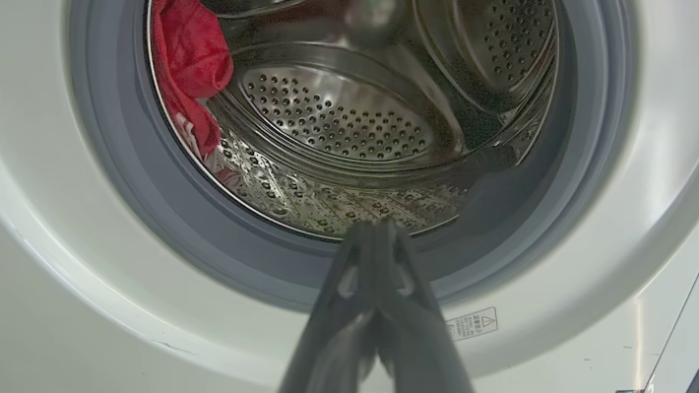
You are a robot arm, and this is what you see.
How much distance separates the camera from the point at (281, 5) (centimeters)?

Roughly 64.5 centimetres

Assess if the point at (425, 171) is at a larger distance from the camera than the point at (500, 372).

Yes

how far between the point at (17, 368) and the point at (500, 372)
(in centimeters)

Roughly 42.6 centimetres

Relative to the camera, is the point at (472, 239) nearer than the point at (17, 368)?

Yes

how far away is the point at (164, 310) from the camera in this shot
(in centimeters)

Roughly 41.3 centimetres

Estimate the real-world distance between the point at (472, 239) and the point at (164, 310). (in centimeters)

Roughly 25.8 centimetres

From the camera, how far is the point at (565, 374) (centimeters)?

Roughly 38.3 centimetres

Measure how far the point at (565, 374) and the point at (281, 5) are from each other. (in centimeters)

Roughly 54.2 centimetres

